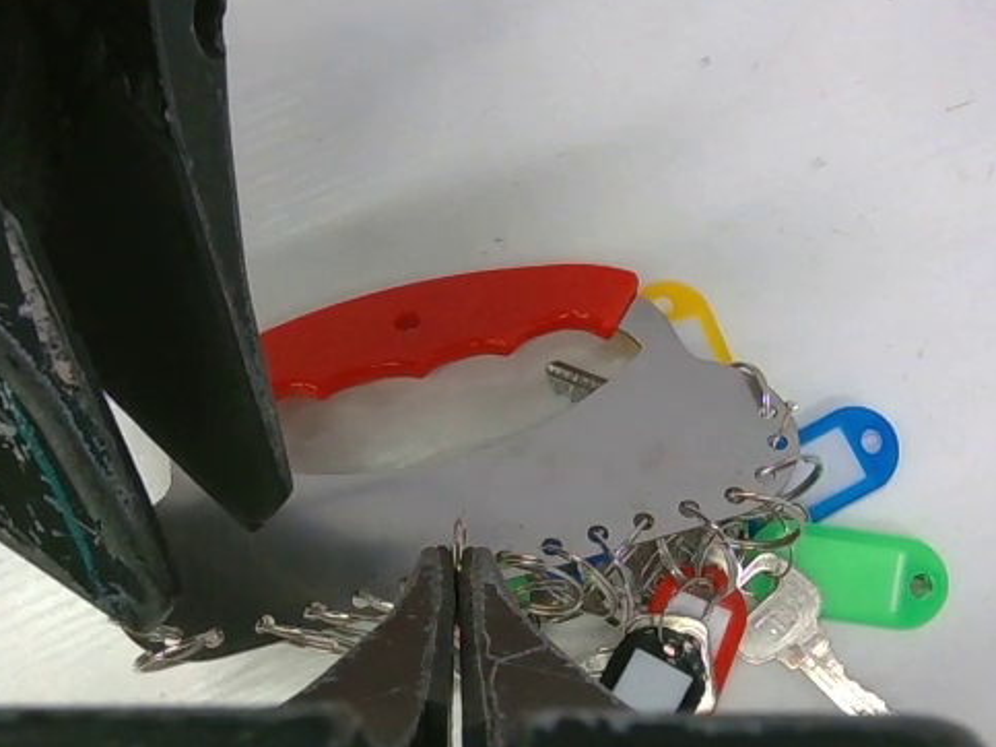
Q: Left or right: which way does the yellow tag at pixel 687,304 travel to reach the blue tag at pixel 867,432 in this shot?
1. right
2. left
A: 1
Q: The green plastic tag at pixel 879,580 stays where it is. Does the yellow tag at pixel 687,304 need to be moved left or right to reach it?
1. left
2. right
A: 2
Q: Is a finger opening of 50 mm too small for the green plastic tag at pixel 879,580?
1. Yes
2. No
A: 2
